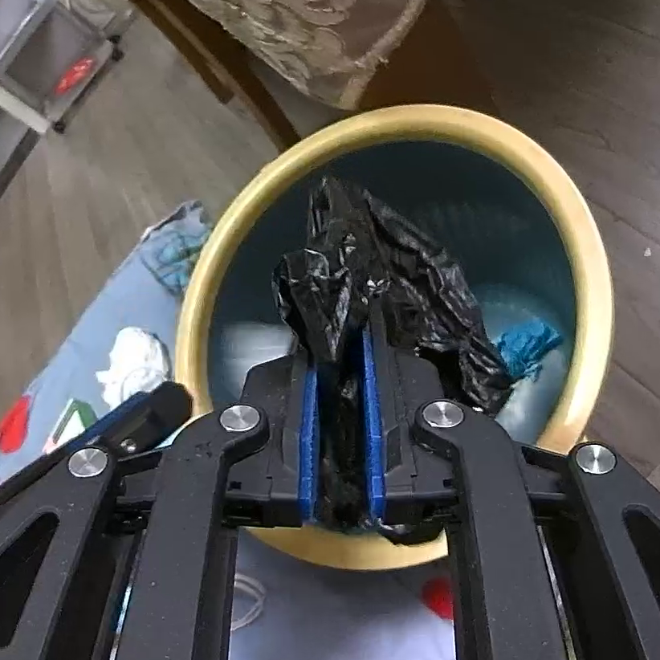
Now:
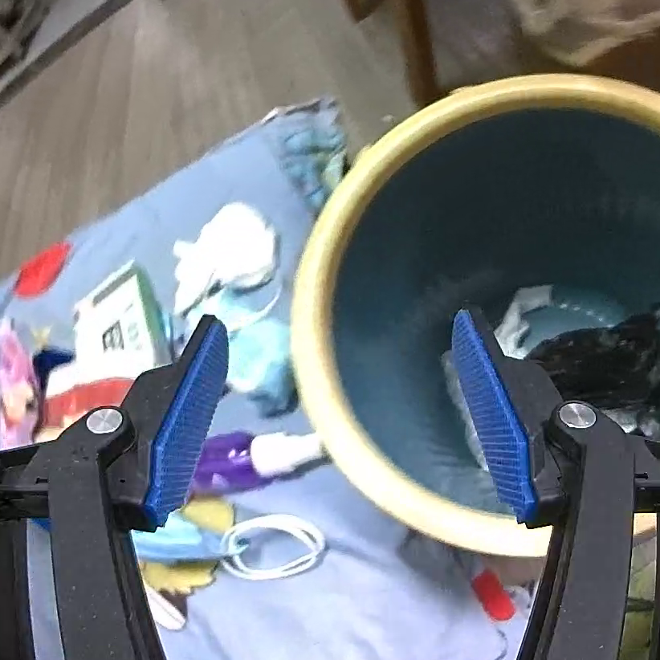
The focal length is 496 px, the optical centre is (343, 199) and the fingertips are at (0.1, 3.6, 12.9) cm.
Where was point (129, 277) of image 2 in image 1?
[73, 412]
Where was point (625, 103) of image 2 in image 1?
[401, 126]
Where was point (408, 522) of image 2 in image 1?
[322, 563]
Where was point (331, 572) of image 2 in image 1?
[280, 613]
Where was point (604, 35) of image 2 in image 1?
[349, 78]
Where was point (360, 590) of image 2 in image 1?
[309, 624]
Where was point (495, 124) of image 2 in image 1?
[303, 186]
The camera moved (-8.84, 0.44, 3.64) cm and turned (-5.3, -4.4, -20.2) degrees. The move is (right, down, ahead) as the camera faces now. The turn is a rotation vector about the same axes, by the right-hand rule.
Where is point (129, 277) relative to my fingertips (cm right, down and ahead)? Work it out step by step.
Match in image 1: (73, 412)
Lens distortion: too large to triangulate
Estimated depth ≈ 34.4 cm
Right of the camera ≈ -16.1 cm
Down from the camera ≈ 5.8 cm
From the fingertips = (right, down, depth) − fingertips = (-16.1, 5.8, 34.4) − (0.1, 3.6, 12.9) = (-16.2, 2.2, 21.5) cm
Between the fingers? no
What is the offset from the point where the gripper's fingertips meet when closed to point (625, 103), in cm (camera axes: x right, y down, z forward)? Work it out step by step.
Match in image 1: (401, 126)
Lens distortion: too large to triangulate
Estimated depth ≈ 24.9 cm
Right of the camera ≈ 16.3 cm
Down from the camera ≈ -5.6 cm
From the fingertips = (right, down, depth) − fingertips = (16.3, -5.6, 24.9) − (0.1, 3.6, 12.9) = (16.2, -9.2, 12.0) cm
Between the fingers? no
